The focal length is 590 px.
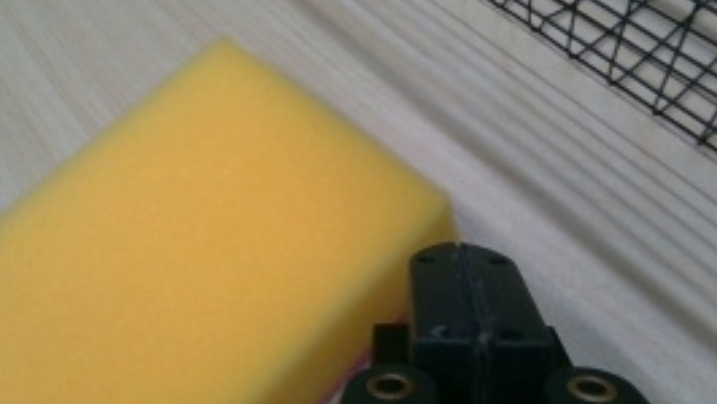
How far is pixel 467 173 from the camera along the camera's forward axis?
14.1 centimetres

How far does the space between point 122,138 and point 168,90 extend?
0.014m

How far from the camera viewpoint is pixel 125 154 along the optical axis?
12.3 cm

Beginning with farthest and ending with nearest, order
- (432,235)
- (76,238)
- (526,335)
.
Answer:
(76,238), (432,235), (526,335)

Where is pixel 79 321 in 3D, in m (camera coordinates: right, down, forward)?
(-0.050, 0.022, 0.107)

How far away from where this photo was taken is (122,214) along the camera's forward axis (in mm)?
116

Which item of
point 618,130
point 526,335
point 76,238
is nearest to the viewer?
point 526,335

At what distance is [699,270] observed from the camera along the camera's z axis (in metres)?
0.118

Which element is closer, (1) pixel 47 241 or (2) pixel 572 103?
(1) pixel 47 241

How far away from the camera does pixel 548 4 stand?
0.162 m

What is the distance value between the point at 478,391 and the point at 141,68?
0.483ft

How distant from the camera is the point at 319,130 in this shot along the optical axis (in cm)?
11.7

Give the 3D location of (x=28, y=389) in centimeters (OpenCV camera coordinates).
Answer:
(-5.7, 3.2, 10.2)

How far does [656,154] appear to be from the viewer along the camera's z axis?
133 millimetres

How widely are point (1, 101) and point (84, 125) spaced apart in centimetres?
3.3

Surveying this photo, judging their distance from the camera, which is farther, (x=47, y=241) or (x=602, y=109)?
(x=602, y=109)

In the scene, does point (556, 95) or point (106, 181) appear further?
point (556, 95)

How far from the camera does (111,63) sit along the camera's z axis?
0.602ft

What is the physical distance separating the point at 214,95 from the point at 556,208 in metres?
0.079

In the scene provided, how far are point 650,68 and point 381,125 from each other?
69mm

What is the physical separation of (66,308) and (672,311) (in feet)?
0.386

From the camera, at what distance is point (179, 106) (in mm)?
127

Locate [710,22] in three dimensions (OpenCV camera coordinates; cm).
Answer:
(9.1, -4.6, 14.8)
